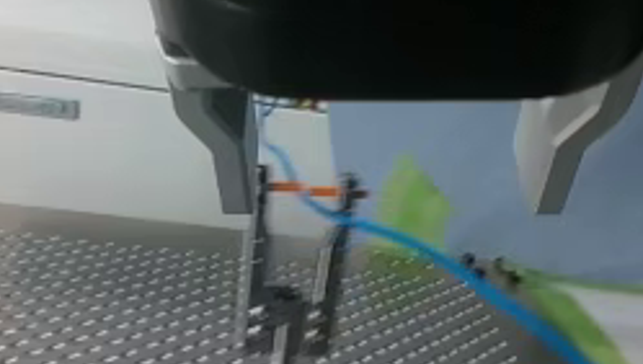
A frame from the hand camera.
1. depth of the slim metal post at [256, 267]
~25.2 centimeters
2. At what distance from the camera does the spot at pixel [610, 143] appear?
~100.0 centimeters
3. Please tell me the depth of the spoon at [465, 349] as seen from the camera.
not in frame
